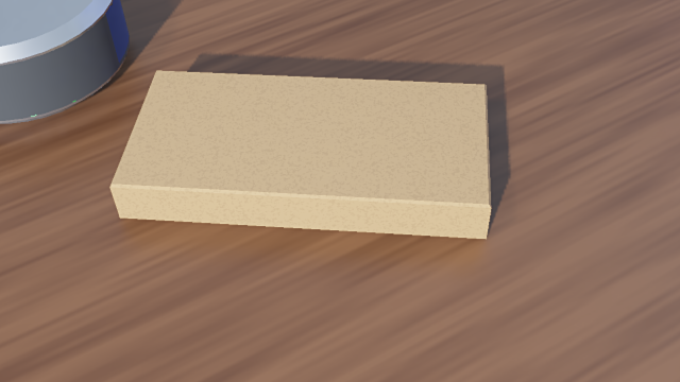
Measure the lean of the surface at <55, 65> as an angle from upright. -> 0°
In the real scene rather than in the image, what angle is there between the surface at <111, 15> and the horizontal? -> 89°
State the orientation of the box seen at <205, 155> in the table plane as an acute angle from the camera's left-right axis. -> 6°
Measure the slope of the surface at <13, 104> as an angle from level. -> 90°
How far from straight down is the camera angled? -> 43°
